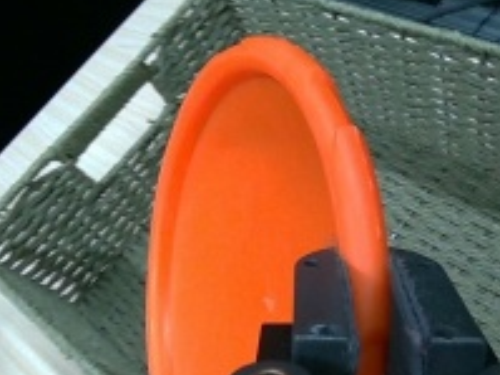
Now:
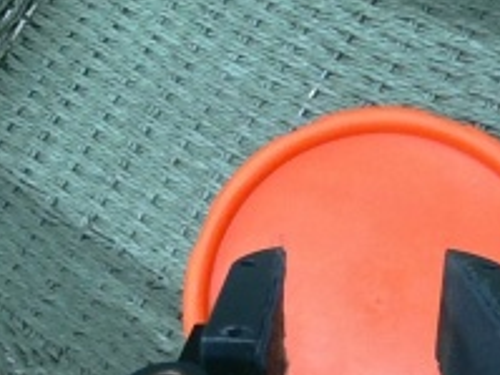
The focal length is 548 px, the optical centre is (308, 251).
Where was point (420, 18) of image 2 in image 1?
[460, 206]
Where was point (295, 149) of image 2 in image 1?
hidden
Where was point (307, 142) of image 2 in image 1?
hidden
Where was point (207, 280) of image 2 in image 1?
hidden
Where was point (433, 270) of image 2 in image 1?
hidden
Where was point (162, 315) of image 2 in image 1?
out of view
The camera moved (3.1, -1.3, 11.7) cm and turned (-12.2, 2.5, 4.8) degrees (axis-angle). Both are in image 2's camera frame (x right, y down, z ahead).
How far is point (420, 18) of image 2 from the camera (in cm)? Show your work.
In image 1: (460, 206)
Lens distortion: small
Corrected for the turn = (460, 206) rotated by (12.2, -2.5, -4.8) degrees = (431, 74)
Disparity in y = 74 - 18 = 56 px
Pixels from centre = 74 - 251 = -177 px
Depth = (focal length * move down - pixels from centre * move ahead) / disparity = (548 * (-1.3) - (-177) * 11.7) / 56 = (-712.4 - (-2070.9)) / 56 = 1358.5 / 56 = 24.3 cm
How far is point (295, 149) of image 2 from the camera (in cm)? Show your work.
In image 1: hidden, so can't triangulate
Depth by eye: about 22.9 cm
